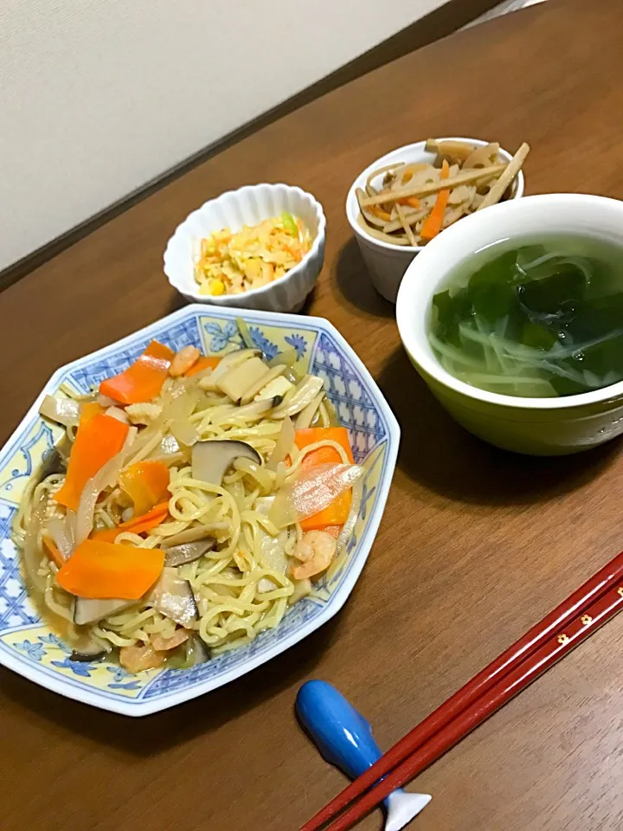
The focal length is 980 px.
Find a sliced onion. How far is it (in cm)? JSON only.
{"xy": [98, 487], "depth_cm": 47.4}
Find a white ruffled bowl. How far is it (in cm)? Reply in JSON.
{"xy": [237, 217], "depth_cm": 60.6}
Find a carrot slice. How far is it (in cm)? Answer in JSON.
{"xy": [111, 570], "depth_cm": 44.1}
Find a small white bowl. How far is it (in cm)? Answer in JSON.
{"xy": [386, 252], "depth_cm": 50.9}
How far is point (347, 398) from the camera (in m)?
0.47
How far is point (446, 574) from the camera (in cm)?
43.9
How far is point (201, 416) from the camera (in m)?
0.50
